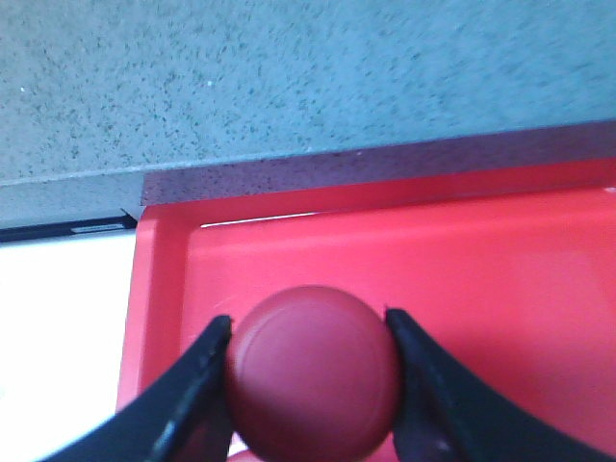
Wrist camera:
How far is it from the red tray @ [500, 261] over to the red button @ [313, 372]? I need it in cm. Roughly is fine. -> About 24 centimeters.
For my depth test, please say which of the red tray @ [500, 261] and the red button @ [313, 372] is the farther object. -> The red tray.
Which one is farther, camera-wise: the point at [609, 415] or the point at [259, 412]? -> The point at [609, 415].
